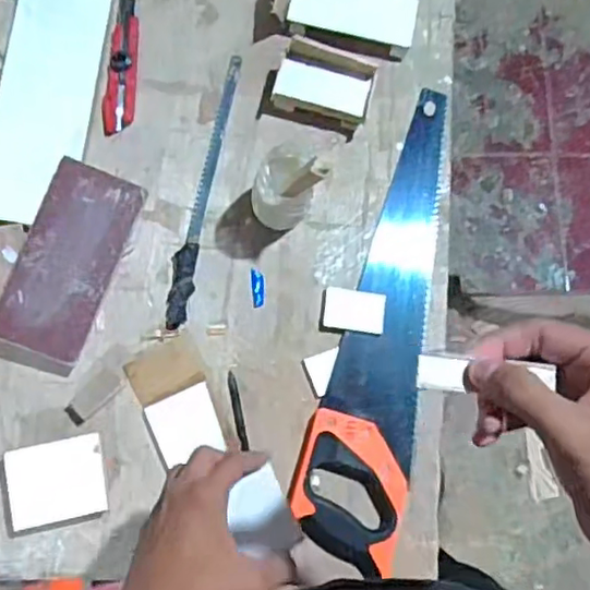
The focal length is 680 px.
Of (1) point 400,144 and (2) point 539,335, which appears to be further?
(1) point 400,144

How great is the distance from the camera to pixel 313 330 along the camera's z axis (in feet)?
2.389

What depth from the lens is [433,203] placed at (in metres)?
0.772

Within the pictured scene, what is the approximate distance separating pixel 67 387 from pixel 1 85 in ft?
1.067

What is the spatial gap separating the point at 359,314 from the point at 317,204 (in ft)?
0.432

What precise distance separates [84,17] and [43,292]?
312mm

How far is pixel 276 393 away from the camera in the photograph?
0.714 metres

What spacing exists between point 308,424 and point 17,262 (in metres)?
0.333

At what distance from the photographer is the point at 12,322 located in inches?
26.36

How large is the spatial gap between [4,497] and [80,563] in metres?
0.097

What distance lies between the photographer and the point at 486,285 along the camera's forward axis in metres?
1.350

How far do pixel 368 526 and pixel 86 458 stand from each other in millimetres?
289

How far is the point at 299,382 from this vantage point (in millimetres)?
717

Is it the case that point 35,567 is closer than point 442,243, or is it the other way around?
point 35,567

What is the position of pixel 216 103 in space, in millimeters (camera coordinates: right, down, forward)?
(-88, -216, 766)

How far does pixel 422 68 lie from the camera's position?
79.2 cm

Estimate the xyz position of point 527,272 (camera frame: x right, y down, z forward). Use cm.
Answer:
(46.7, -4.6, 134.7)

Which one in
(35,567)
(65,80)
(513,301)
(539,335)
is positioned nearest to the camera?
(539,335)

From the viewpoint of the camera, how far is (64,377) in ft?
2.292

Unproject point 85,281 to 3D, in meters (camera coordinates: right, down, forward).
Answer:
(-0.209, -0.013, 0.686)

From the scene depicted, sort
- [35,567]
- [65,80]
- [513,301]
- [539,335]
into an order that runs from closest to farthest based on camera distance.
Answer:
[539,335] < [35,567] < [65,80] < [513,301]

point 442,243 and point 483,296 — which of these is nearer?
point 442,243

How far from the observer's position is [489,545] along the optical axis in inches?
56.33
